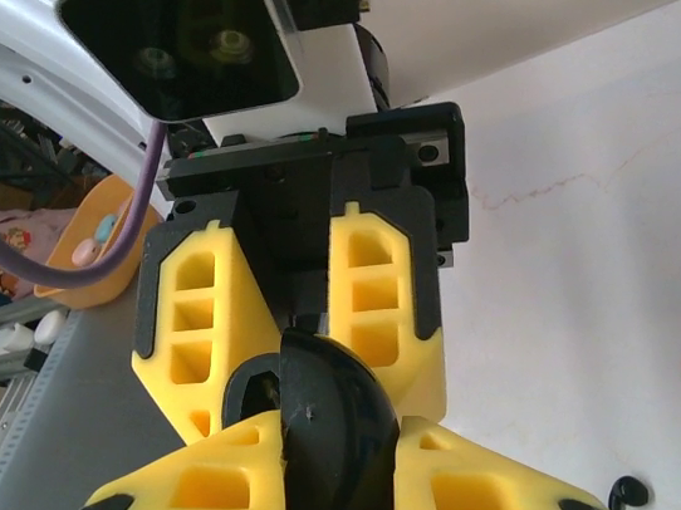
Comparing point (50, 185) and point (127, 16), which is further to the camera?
point (50, 185)

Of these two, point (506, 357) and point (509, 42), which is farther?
point (509, 42)

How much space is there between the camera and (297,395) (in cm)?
8.1

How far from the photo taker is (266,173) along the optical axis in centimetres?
14.1

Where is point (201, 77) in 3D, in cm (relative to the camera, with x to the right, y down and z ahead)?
(-3.1, -4.0, 11.1)

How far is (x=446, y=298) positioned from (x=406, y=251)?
30.9 cm

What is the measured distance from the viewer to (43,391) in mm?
679

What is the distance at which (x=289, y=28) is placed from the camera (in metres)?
0.108

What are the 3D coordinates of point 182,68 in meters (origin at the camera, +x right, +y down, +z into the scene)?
(-0.035, -0.041, 0.109)

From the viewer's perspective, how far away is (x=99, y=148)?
0.352 meters

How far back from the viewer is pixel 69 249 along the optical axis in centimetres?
80.5

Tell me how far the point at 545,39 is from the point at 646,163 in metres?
0.276

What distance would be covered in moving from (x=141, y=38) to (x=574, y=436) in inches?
12.42

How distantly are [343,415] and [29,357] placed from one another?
0.811 metres

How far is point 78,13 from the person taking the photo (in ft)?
0.309

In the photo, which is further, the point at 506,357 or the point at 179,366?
the point at 506,357

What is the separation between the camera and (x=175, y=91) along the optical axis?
0.377ft
